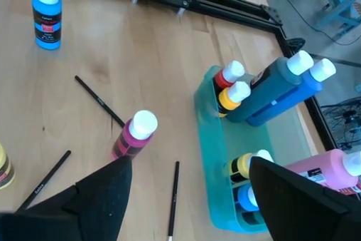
Prompt: remaining gripper advance to the pink bottle at (136, 133), in centimetres?
Response: 13.2

Prompt: How far do I shift left or right to line up with the pink bottle at (136, 133), in centimetres?
Response: 4.9 to the left

